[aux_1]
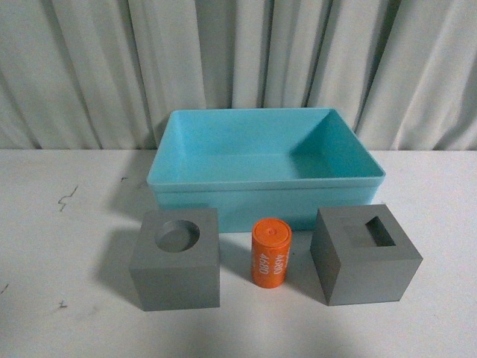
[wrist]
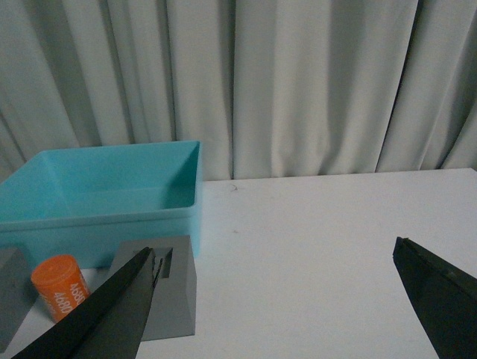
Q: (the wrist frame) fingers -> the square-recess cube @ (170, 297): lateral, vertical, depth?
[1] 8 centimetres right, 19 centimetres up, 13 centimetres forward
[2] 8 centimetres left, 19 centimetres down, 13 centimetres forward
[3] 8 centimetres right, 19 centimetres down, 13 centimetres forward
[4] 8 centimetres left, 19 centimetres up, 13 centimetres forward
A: 2
